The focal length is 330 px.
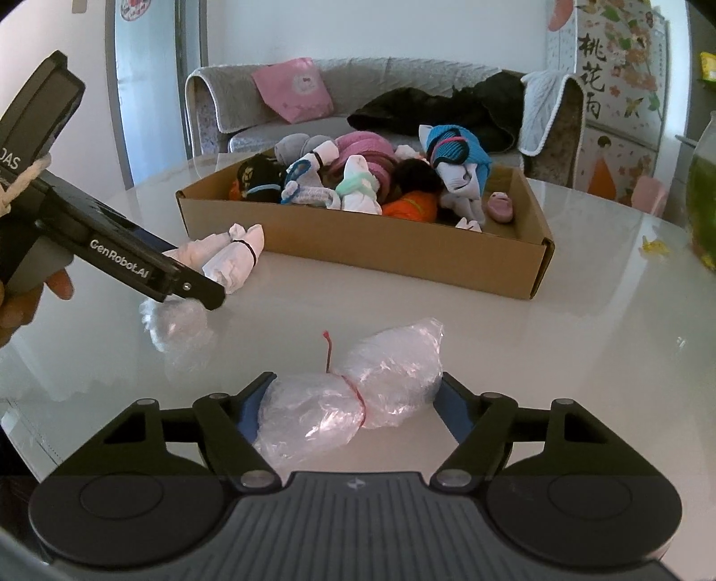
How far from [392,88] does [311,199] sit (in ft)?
5.00

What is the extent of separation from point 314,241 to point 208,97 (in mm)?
1347

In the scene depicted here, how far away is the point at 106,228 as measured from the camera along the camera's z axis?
0.12 meters

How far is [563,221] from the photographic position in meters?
0.35

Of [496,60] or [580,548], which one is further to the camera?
[496,60]

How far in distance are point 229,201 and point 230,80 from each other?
1337 millimetres

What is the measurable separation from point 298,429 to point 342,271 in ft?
0.51

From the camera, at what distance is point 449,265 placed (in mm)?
224

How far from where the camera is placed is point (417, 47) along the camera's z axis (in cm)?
133.3

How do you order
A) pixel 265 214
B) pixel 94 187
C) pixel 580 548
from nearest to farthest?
pixel 580 548 → pixel 265 214 → pixel 94 187

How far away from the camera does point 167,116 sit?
1697mm

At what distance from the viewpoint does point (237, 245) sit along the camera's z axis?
23.4 cm

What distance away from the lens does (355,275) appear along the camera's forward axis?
24.6cm

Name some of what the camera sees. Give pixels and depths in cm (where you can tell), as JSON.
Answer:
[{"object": "black garment", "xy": [425, 107], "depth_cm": 105.2}, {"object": "cardboard box", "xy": [358, 250], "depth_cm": 24.1}, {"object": "pink cushion", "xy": [291, 90], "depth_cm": 133.5}, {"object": "black band", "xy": [253, 254]}]

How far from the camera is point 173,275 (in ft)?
0.53

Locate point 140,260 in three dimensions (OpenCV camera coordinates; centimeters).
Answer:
(-10.8, -2.3, 14.0)

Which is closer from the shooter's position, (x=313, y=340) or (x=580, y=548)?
(x=580, y=548)

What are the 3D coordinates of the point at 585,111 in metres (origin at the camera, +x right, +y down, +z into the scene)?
(0.785, -0.670, 0.798)
